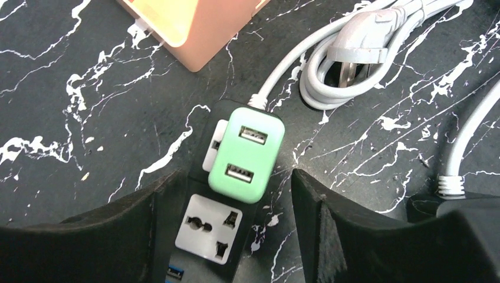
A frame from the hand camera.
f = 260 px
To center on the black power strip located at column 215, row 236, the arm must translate left.
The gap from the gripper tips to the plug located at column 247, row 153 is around 0.040 meters.
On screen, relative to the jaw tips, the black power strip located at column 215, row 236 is lower.
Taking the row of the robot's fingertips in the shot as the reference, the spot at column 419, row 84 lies above it.
